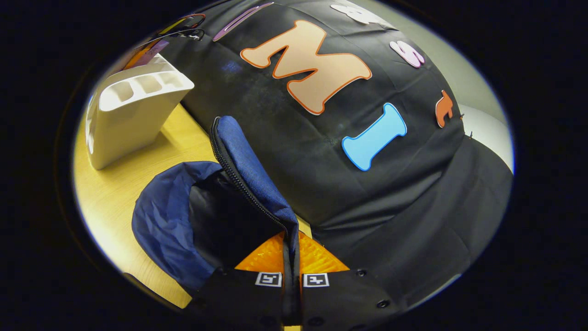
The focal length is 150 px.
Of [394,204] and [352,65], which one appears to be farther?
[394,204]

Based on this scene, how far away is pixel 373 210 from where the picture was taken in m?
0.599

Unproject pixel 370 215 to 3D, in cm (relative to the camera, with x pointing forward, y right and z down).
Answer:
(61.1, 36.8, 25.2)

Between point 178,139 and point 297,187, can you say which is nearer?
point 178,139

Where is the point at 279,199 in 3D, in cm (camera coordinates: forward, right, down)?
(11.3, -1.2, 2.6)

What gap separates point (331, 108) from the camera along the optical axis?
0.436 meters

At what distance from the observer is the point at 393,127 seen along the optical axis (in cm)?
45.2

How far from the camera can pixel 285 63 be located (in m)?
0.359

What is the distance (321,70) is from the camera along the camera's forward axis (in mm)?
369

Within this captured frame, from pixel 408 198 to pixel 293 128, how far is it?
0.681 m

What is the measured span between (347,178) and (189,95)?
75.6 cm

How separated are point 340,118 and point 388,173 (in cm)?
33.1

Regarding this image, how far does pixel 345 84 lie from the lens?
0.392 m

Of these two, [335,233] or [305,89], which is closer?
[305,89]

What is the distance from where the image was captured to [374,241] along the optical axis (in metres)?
0.613

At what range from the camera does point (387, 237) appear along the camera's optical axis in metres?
0.577

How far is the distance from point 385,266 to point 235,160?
0.841 meters
